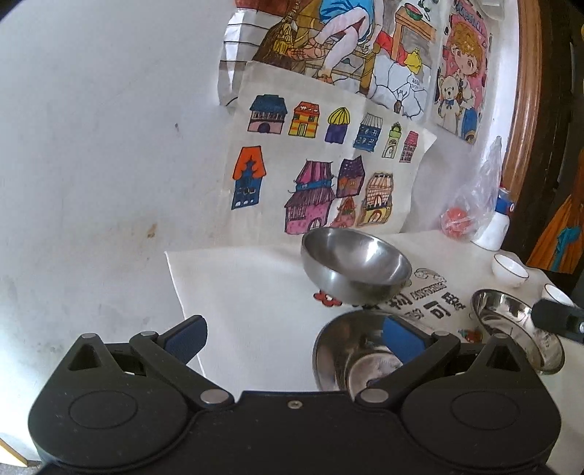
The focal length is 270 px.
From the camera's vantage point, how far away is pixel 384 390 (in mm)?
61

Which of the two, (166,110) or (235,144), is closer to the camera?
(166,110)

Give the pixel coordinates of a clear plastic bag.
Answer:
[474, 196]

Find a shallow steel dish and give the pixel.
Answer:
[339, 361]

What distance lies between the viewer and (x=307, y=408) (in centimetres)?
5.6

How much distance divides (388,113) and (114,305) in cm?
50.4

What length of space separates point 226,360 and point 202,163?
0.702 feet

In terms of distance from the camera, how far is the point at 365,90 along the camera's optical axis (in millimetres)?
346

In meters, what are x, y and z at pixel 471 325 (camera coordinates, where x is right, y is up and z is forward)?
(0.229, -0.095, 0.290)

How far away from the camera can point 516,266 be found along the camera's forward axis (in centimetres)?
42.5

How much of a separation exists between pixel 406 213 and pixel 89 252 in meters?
0.548

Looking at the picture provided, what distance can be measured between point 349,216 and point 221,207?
0.706ft

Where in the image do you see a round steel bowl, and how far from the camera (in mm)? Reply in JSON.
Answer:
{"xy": [356, 267], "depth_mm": 329}

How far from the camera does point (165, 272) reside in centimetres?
32.8

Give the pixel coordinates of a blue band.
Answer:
(503, 205)

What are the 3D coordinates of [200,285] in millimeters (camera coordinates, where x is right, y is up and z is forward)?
(-98, -35, 274)

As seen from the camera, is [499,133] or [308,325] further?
[499,133]

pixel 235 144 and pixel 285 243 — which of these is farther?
pixel 285 243

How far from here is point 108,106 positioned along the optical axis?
7.97 inches

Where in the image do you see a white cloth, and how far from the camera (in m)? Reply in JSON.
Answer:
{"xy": [248, 292], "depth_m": 0.282}

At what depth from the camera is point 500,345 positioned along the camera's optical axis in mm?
75

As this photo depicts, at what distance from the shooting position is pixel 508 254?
568 millimetres
